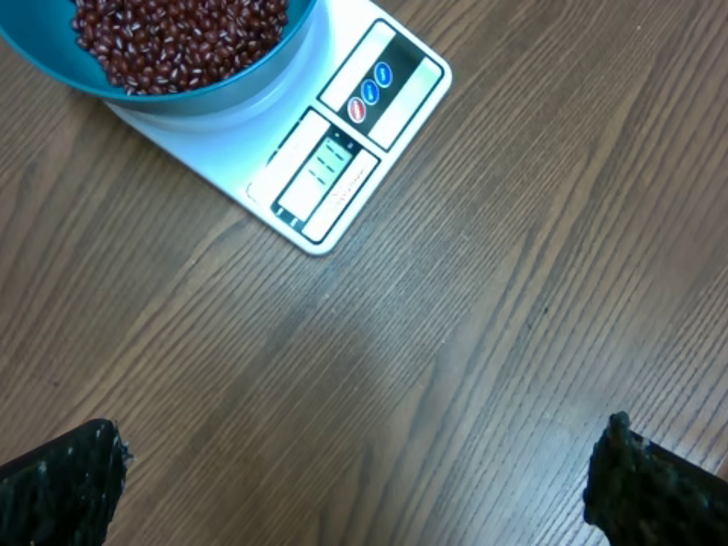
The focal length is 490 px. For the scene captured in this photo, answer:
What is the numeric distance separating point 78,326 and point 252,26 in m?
0.209

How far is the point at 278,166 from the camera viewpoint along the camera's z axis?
299 millimetres

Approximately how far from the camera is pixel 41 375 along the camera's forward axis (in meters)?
0.302

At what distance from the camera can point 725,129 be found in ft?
1.120

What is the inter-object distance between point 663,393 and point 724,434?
0.050 m

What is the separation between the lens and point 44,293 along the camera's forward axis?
306 millimetres

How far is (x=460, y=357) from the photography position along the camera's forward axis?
318mm

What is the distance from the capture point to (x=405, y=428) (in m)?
0.312

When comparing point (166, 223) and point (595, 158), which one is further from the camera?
point (595, 158)

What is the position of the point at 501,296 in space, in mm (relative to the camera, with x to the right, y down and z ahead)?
(90, 15, 323)

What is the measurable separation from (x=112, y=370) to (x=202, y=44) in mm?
201

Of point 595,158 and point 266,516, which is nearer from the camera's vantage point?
point 266,516

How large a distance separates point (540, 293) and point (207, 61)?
24.7 centimetres

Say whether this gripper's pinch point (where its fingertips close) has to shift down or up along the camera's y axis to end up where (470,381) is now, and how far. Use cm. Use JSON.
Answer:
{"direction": "down", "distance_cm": 3.6}

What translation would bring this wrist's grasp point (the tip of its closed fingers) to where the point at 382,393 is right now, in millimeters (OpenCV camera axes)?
(13, 43, 218)

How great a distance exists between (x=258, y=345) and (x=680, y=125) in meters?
0.324

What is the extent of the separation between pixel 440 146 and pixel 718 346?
0.758 ft

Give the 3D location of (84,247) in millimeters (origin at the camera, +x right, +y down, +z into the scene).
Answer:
(-177, -16, 309)

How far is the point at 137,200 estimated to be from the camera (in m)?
0.314

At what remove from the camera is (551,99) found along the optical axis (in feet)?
1.101

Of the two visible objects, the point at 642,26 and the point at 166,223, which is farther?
the point at 642,26

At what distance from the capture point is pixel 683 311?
0.329 metres

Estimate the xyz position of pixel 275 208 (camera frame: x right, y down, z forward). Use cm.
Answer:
(-5.4, -3.9, 29.9)

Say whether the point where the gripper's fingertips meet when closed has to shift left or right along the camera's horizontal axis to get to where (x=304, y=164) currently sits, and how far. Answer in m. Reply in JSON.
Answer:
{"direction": "left", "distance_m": 0.036}

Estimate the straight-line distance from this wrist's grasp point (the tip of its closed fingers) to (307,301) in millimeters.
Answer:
223
